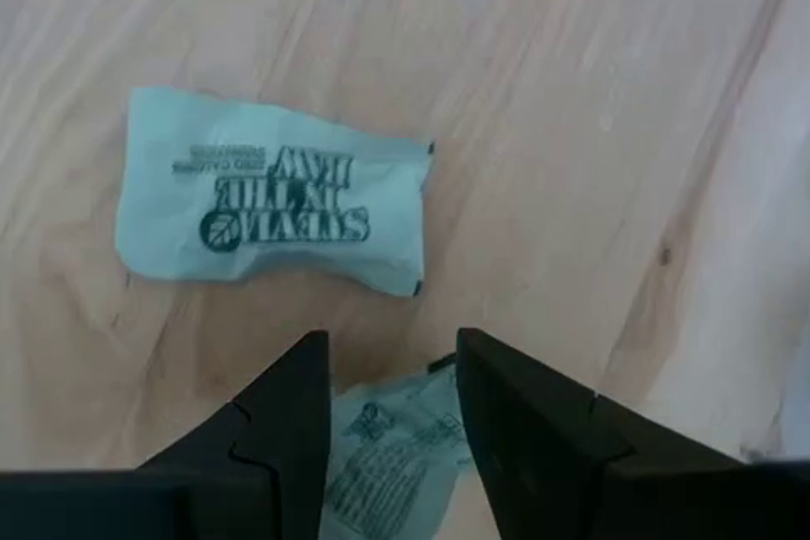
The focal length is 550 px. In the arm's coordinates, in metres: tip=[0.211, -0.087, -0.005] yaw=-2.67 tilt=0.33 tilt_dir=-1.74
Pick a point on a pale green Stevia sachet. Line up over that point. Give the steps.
Pale green Stevia sachet: pixel (376, 458)
Going straight down, the gripper lands at: (380, 337)
Gap right in the picture: about -0.004 m
Gap up in the picture: about -0.023 m
Picture right, in the arm's axes = (cos(yaw), sin(yaw)) = (cos(-2.67), sin(-2.67)) = (-0.891, -0.454)
Picture up, in the arm's axes = (-sin(yaw), cos(yaw)) = (0.454, -0.891)
Move = gap right * picture right + gap up * picture up = -0.004 * (-0.891, -0.454) + (-0.023) * (0.454, -0.891) = (-0.007, 0.022) m
Target = tip + move = (0.211, -0.087) + (-0.007, 0.022) = (0.204, -0.065) m
Distance to move = sqrt((-0.007)^2 + 0.022^2) = 0.023 m
Lined up before moving (within 0.02 m)? 0.023 >= 0.02, so no
